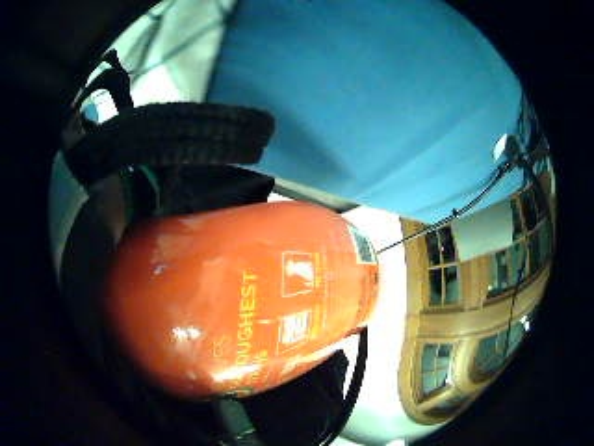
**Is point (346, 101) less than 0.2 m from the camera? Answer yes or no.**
yes

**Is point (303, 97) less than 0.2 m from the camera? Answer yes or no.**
yes

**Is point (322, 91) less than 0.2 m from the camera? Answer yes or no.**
yes

